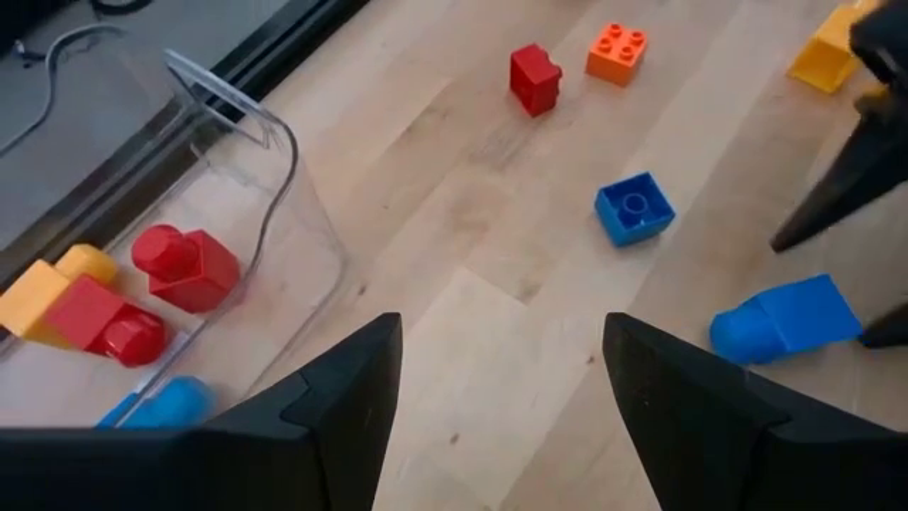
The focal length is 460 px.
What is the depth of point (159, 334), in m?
0.260
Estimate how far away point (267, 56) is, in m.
0.340
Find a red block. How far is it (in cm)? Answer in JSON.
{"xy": [190, 264], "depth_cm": 24.4}
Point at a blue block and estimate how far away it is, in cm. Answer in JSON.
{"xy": [634, 212], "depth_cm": 26.0}
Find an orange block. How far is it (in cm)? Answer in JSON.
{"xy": [619, 47], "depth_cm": 31.2}
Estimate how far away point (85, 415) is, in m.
0.262
